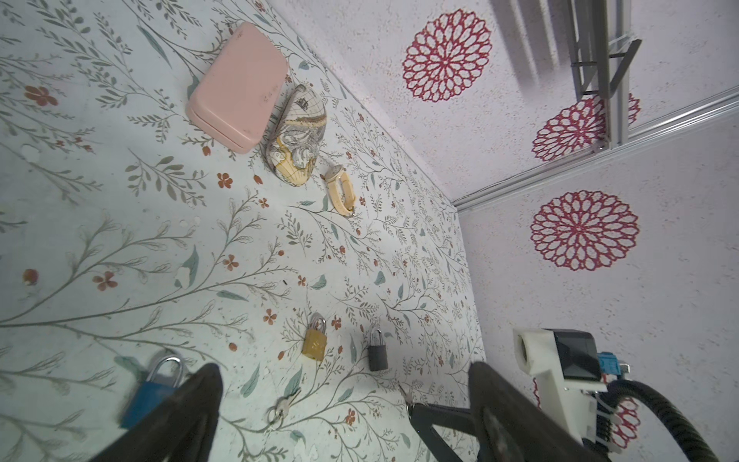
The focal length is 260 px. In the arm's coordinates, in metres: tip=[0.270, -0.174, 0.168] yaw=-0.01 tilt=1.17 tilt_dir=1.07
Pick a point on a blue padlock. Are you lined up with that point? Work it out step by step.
Blue padlock: at (152, 393)
Spot straight below the gripper: (180, 376)
Error right in the picture ≈ -0.017 m
Error up in the picture ≈ -0.009 m
Picture right, in the arm's axes = (cos(yaw), sin(yaw)) = (cos(-0.01), sin(-0.01)) = (1.000, -0.010)
Picture up, in the arm's axes = (-sin(yaw), cos(yaw)) = (0.010, 1.000)
Move = error right × picture right + error up × picture up = -0.017 × (1.000, -0.010) + (-0.009) × (0.010, 1.000) = (-0.017, -0.009) m
New position = tip + move = (0.270, -0.174) + (-0.017, -0.009) = (0.253, -0.183) m
Distance to move = √((-0.017)² + (-0.009)²) = 0.019 m
Lined up (within 0.02 m)? 0.019 < 0.02, so yes
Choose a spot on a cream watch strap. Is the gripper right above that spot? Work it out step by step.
Cream watch strap: at (337, 177)
Spot straight below the gripper: (180, 376)
Error right in the picture ≈ 0.130 m
Error up in the picture ≈ 0.231 m
Picture right, in the arm's axes = (cos(yaw), sin(yaw)) = (cos(-0.01), sin(-0.01)) = (1.000, -0.010)
Picture up, in the arm's axes = (-sin(yaw), cos(yaw)) = (0.010, 1.000)
Move = error right × picture right + error up × picture up = 0.130 × (1.000, -0.010) + 0.231 × (0.010, 1.000) = (0.132, 0.230) m
New position = tip + move = (0.270, -0.174) + (0.132, 0.230) = (0.402, 0.056) m
Distance to move = √(0.132² + 0.230²) = 0.265 m
Lined up (within 0.02 m)? 0.265 ≥ 0.02, so no
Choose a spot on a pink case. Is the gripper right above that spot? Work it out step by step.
Pink case: at (237, 92)
Spot straight below the gripper: (180, 376)
Error right in the picture ≈ -0.022 m (measured in the arm's xy plane; from this camera angle, the point appears right of the landing spot)
Error up in the picture ≈ 0.245 m
Picture right, in the arm's axes = (cos(yaw), sin(yaw)) = (cos(-0.01), sin(-0.01)) = (1.000, -0.010)
Picture up, in the arm's axes = (-sin(yaw), cos(yaw)) = (0.010, 1.000)
Move = error right × picture right + error up × picture up = -0.022 × (1.000, -0.010) + 0.245 × (0.010, 1.000) = (-0.020, 0.245) m
New position = tip + move = (0.270, -0.174) + (-0.020, 0.245) = (0.250, 0.071) m
Distance to move = √((-0.020)² + 0.245²) = 0.246 m
Lined up (within 0.02 m)? 0.246 ≥ 0.02, so no
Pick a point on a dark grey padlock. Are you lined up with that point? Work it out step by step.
Dark grey padlock: at (375, 350)
Spot straight below the gripper: (180, 376)
Error right in the picture ≈ 0.224 m
Error up in the picture ≈ 0.026 m
Picture right, in the arm's axes = (cos(yaw), sin(yaw)) = (cos(-0.01), sin(-0.01)) = (1.000, -0.010)
Picture up, in the arm's axes = (-sin(yaw), cos(yaw)) = (0.010, 1.000)
Move = error right × picture right + error up × picture up = 0.224 × (1.000, -0.010) + 0.026 × (0.010, 1.000) = (0.224, 0.024) m
New position = tip + move = (0.270, -0.174) + (0.224, 0.024) = (0.494, -0.150) m
Distance to move = √(0.224² + 0.024²) = 0.225 m
Lined up (within 0.02 m)? 0.225 ≥ 0.02, so no
